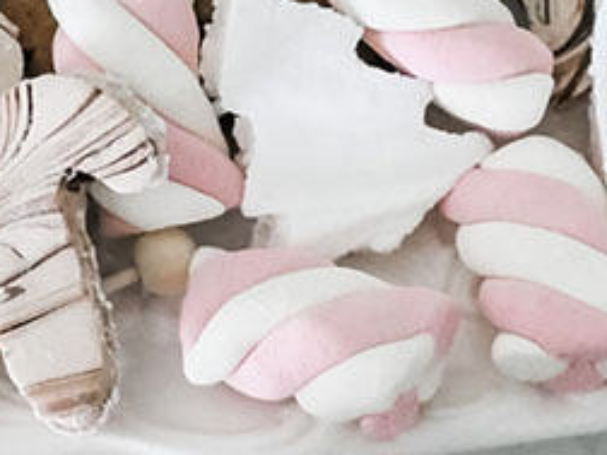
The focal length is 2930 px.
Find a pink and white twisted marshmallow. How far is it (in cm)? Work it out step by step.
Position in the image: (314, 335)
Endpoints: (184, 304), (442, 369)
Size in pixels = sqrt((442 - 184)**2 + (369 - 304)**2) = 266 px
True size ~ 3.9 cm
Distance from the camera = focal length * true size / size in pixels = 2930 * 3.9 / 266 = 43.0 cm
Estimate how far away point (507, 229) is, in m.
0.432
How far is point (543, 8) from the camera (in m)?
0.447
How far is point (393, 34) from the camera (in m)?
0.433
